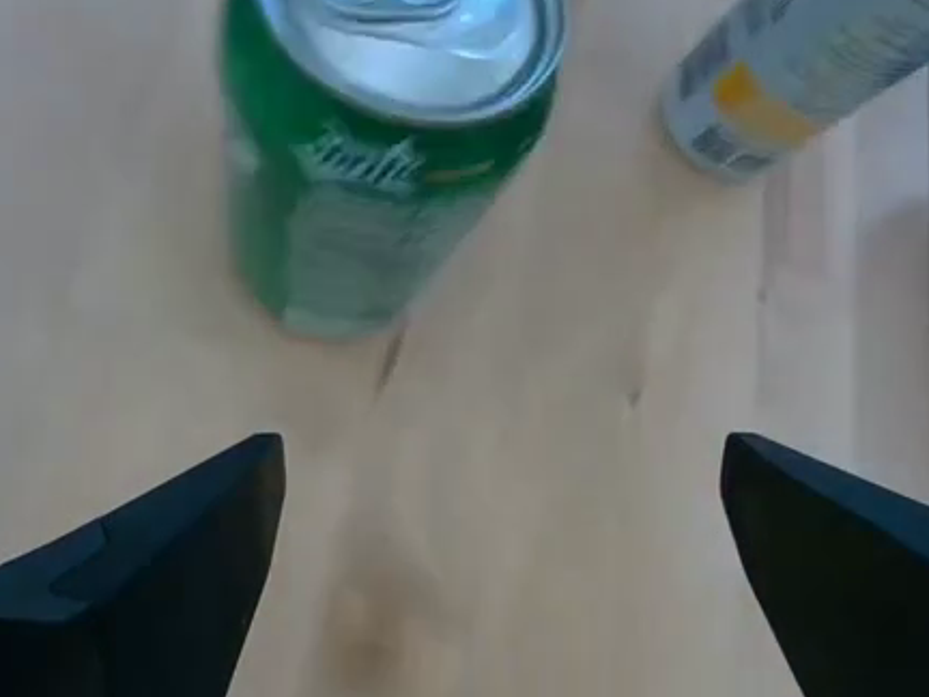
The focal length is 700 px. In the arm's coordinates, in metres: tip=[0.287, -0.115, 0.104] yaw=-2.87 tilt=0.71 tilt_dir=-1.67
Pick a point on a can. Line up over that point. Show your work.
Can: at (394, 41)
Going straight down, the gripper lands at: (355, 511)
Offset right in the image ≈ -0.020 m (as if seen from straight overhead; perspective puts the point's pixel right of the landing spot)
Offset up in the image ≈ 0.068 m
Image right, in the arm's axes = (cos(yaw), sin(yaw)) = (cos(-2.87), sin(-2.87)) = (-0.963, -0.268)
Image up, in the arm's axes = (-sin(yaw), cos(yaw)) = (0.268, -0.963)
Move = offset right × image right + offset up × image up = -0.020 × (-0.963, -0.268) + 0.068 × (0.268, -0.963) = (0.037, -0.060) m
Goal = tip + move = (0.287, -0.115) + (0.037, -0.060) = (0.324, -0.175) m
Distance to move = √(0.037² + (-0.060)²) = 0.070 m
Lined up to begin with (within 0.02 m)? 0.070 ≥ 0.02, so no
